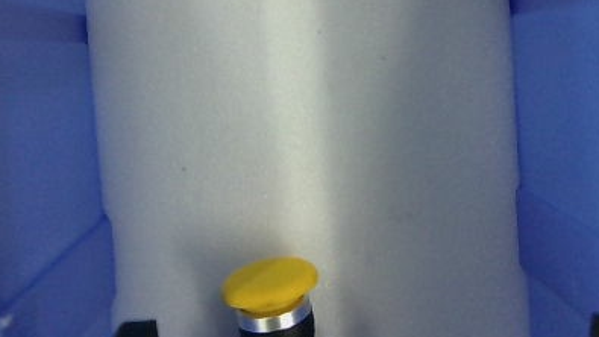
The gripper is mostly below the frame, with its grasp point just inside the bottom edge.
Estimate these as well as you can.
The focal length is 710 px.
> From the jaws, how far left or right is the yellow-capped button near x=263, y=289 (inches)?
left: 1.3
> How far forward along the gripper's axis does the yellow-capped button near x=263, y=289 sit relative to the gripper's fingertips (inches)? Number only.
4.2
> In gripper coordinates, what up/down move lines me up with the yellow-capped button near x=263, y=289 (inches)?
down: 1.4
